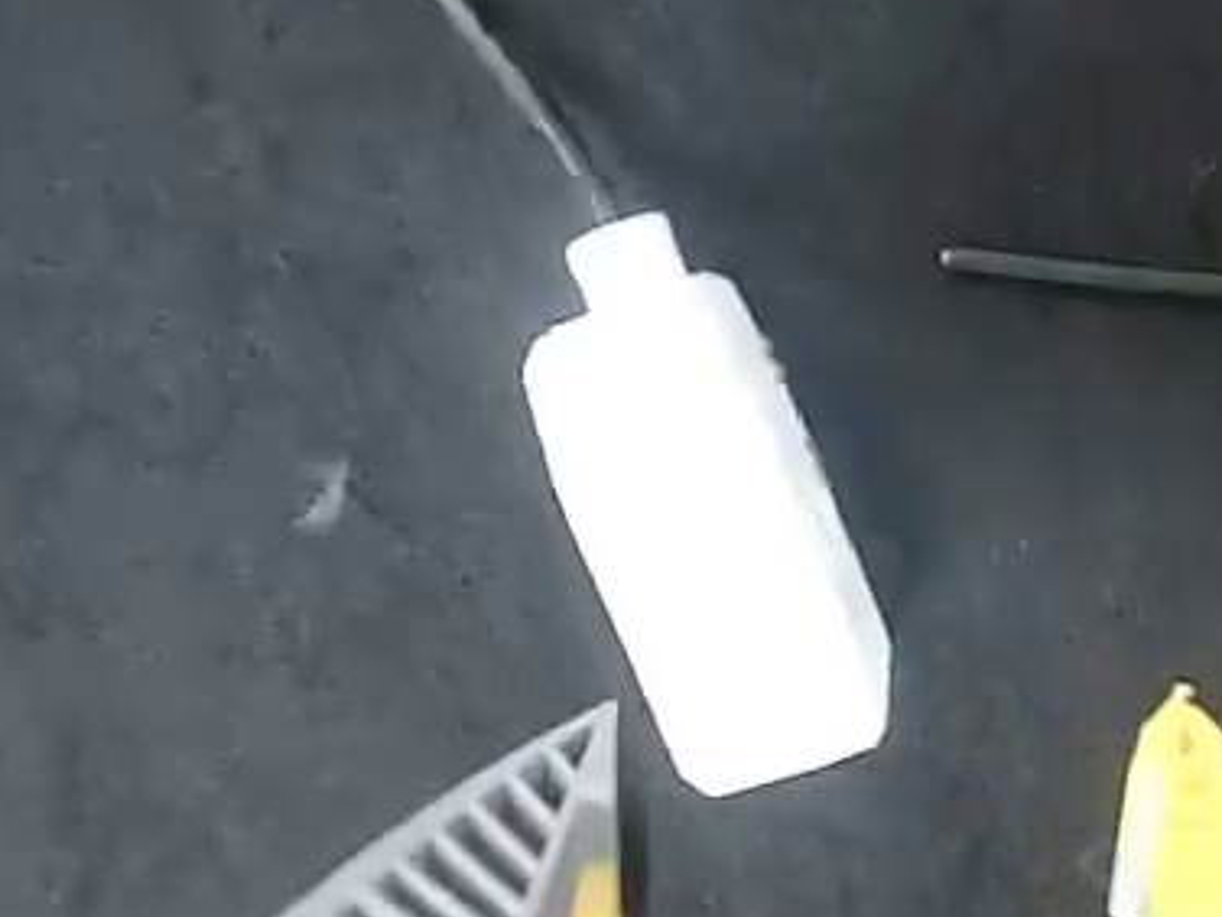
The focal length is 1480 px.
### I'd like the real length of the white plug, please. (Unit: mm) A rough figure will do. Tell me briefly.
Estimated 56 mm.

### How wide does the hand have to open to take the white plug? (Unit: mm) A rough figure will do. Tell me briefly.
Something like 24 mm.

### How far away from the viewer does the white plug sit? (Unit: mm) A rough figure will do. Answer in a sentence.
It's 137 mm away.

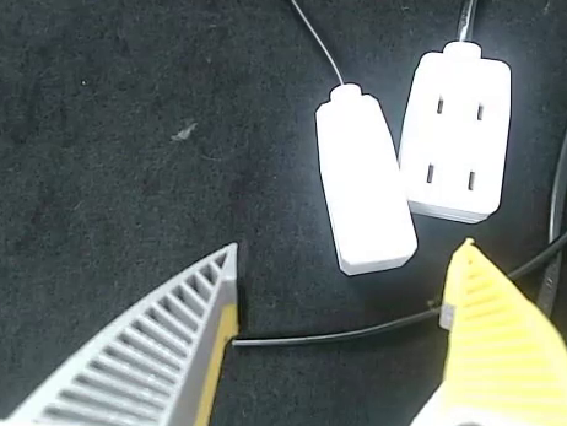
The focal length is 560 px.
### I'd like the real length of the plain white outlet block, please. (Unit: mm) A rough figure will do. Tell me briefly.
Estimated 54 mm.

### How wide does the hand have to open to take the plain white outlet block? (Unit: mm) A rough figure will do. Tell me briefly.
Something like 21 mm.

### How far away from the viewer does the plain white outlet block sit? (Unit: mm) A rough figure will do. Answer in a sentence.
It's 150 mm away.

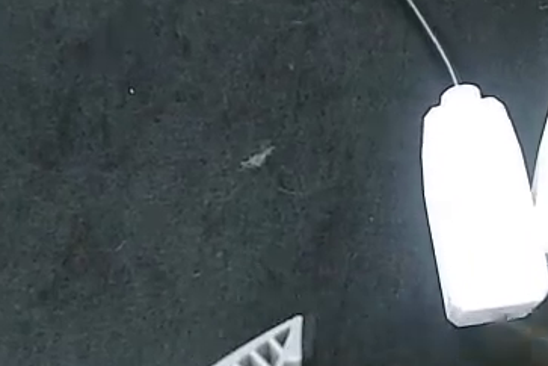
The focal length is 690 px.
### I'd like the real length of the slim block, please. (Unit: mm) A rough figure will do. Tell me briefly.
Estimated 57 mm.

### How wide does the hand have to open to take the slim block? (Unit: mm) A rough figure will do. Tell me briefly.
Something like 23 mm.

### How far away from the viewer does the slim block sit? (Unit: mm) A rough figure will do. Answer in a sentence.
It's 145 mm away.

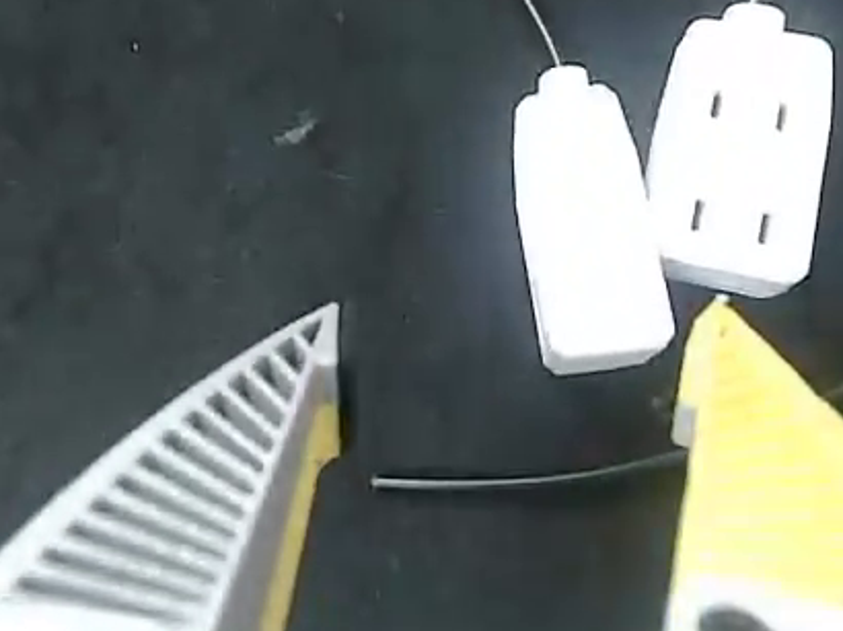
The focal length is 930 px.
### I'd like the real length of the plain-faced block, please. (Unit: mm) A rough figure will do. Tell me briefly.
Estimated 54 mm.

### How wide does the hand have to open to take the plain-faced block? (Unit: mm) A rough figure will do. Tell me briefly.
Something like 22 mm.

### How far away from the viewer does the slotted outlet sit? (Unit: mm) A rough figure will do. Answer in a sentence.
It's 163 mm away.

